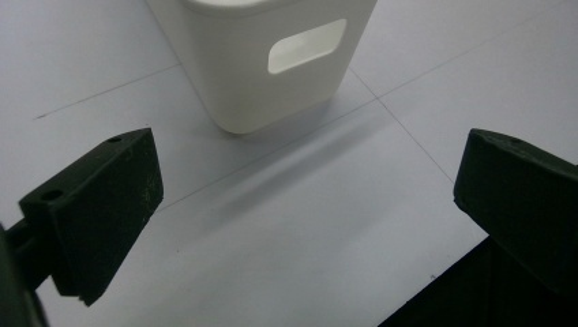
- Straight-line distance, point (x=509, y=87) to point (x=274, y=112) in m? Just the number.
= 0.183
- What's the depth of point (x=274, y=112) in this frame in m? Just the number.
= 0.173
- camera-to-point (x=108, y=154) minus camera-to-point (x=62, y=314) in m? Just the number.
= -0.063
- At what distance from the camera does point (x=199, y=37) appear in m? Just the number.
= 0.113
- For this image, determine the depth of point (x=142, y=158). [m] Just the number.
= 0.080
